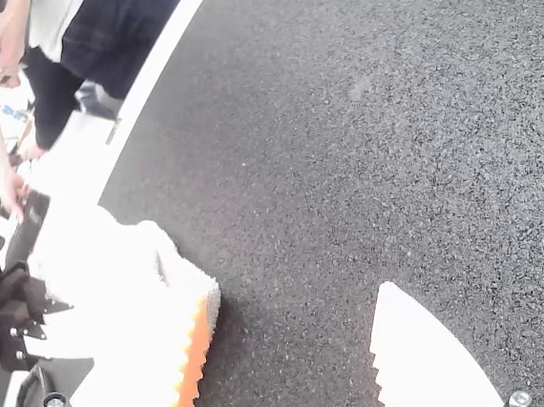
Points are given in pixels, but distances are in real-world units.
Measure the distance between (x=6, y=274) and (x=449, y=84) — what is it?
35.4 cm

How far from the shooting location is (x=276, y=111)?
334 millimetres

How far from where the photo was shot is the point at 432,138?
213 millimetres

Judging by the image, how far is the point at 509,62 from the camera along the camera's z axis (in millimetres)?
191

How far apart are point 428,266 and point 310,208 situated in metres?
0.087

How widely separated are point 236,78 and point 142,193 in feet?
0.487

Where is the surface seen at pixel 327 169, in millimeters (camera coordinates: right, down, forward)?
(28, -17, 265)

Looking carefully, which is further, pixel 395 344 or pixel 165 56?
pixel 165 56

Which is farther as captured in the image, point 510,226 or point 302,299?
point 302,299

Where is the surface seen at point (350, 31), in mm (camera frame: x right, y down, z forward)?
(47, -104, 301)

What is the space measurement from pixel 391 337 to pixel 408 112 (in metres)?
0.140

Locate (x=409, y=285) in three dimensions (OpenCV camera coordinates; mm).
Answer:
(52, 31, 193)

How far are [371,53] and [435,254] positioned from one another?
5.22 inches

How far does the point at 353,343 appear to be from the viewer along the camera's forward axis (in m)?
0.204

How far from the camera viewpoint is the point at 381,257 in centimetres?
21.1

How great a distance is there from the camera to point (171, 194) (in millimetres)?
422

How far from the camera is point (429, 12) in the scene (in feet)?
0.805

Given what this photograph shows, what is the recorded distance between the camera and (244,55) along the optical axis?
1.371 feet

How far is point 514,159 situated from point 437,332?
0.092 metres

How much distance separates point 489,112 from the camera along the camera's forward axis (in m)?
0.192

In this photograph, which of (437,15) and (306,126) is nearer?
(437,15)

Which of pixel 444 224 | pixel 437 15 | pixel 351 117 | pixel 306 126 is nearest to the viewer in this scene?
pixel 444 224

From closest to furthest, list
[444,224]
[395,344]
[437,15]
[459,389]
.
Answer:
[459,389] → [395,344] → [444,224] → [437,15]
